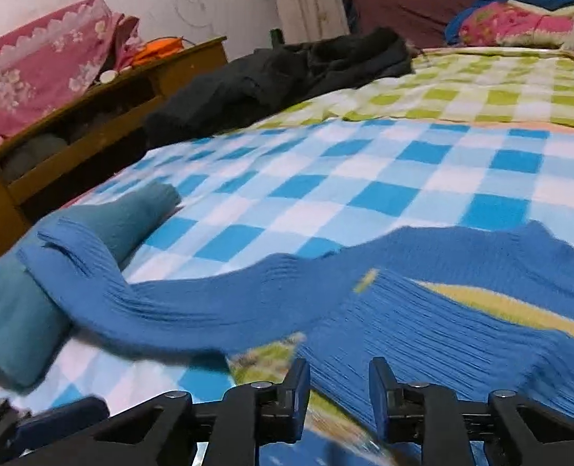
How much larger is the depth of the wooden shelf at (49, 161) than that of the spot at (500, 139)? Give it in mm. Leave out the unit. 612
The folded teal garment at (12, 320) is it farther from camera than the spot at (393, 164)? No.
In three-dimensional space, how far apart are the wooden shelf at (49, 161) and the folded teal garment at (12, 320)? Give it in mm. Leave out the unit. 904
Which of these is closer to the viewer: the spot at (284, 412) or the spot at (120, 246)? spot at (284, 412)
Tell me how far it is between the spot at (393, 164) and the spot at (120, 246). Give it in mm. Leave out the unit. 323
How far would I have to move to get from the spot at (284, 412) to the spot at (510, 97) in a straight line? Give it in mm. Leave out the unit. 648
